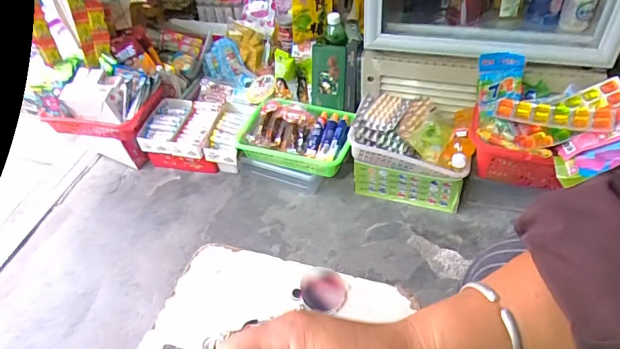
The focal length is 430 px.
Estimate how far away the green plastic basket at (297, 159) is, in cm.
107.2
